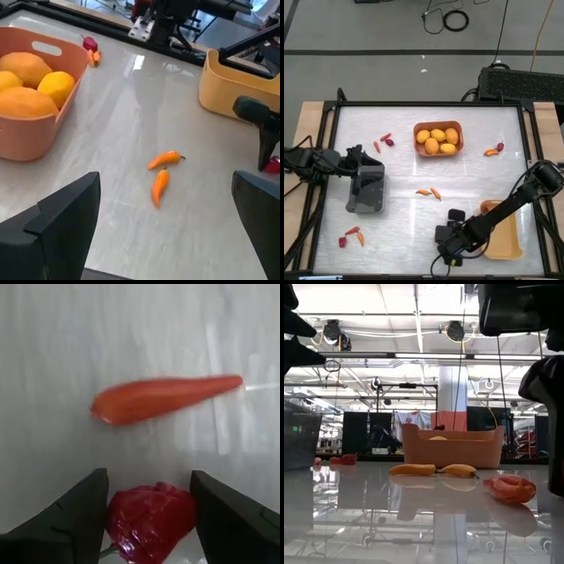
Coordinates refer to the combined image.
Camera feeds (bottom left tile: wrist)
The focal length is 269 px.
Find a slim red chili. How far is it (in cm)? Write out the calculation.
Position in the image: (163, 398)
Endpoints: (90, 411), (243, 380)
Size in the image = sqrt((243 - 90)^2 + (411 - 380)^2) = 156 px
Actual size: about 6.1 cm
Depth = focal length * actual size / size in the image = 269 * 6.1 / 156 = 10.5 cm
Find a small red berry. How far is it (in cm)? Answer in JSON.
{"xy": [150, 524], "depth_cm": 9.1}
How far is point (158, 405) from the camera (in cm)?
10.1
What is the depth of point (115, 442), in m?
0.110
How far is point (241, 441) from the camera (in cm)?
10.9
